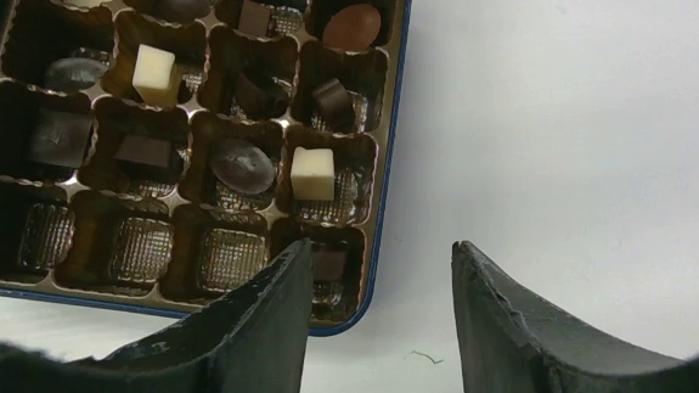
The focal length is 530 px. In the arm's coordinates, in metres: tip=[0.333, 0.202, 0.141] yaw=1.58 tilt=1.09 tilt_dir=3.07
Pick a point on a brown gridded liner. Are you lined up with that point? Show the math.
Brown gridded liner: pixel (86, 233)
Spot straight below the gripper: (355, 267)
Gap right in the image ≈ -0.122 m
Gap up in the image ≈ 0.016 m
Image right, in the arm's axes = (cos(yaw), sin(yaw)) = (cos(1.58), sin(1.58)) = (-0.009, 1.000)
Image up, in the arm's axes = (-sin(yaw), cos(yaw)) = (-1.000, -0.009)
Move = gap right × image right + gap up × image up = -0.122 × (-0.009, 1.000) + 0.016 × (-1.000, -0.009) = (-0.015, -0.122) m
Goal = tip + move = (0.333, 0.202) + (-0.015, -0.122) = (0.318, 0.080) m
Length of the move = √((-0.015)² + (-0.122)²) = 0.123 m
Lined up (within 0.02 m)? 0.123 ≥ 0.02, so no
